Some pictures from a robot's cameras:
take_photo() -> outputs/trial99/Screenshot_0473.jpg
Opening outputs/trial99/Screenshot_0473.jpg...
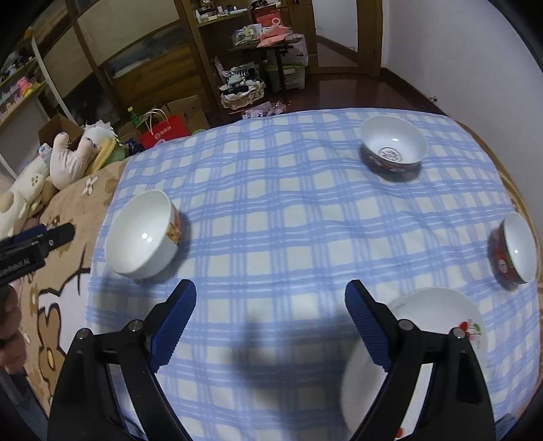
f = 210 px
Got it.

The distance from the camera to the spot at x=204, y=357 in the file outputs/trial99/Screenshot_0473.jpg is 7.9 inches.
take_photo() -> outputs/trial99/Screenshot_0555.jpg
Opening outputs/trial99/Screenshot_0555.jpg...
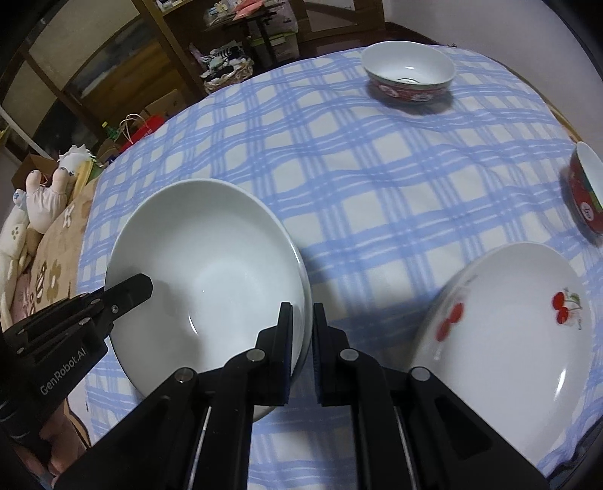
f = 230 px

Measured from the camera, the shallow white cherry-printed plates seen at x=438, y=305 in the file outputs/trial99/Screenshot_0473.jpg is 6.6 inches away.
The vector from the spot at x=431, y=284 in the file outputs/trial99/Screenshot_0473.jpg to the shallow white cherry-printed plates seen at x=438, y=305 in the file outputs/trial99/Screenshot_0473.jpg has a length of 1.2 inches.
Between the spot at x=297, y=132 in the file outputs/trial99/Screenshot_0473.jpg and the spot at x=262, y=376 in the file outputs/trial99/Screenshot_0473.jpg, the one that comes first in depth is the spot at x=262, y=376 in the file outputs/trial99/Screenshot_0473.jpg.
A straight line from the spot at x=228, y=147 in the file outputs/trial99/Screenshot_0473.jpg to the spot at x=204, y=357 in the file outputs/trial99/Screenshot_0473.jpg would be 13.8 inches long.
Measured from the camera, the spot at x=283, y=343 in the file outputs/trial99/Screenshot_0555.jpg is 3.3 inches away.
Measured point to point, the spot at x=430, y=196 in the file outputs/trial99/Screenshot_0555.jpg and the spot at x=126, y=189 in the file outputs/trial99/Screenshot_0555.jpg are 16.4 inches apart.
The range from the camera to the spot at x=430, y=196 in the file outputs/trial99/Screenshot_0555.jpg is 6.4 inches.
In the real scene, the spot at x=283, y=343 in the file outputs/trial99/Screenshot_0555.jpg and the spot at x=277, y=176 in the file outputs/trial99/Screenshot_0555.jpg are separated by 6.4 inches, point to point.
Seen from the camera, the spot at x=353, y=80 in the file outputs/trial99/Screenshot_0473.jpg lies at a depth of 57.2 inches.
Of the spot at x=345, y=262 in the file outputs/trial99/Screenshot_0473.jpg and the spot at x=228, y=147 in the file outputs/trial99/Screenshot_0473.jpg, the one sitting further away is the spot at x=228, y=147 in the file outputs/trial99/Screenshot_0473.jpg.
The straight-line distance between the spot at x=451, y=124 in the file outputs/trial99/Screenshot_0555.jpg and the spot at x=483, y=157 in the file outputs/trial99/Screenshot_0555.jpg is 2.1 inches.
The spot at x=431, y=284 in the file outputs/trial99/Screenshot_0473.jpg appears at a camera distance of 7.5 inches.
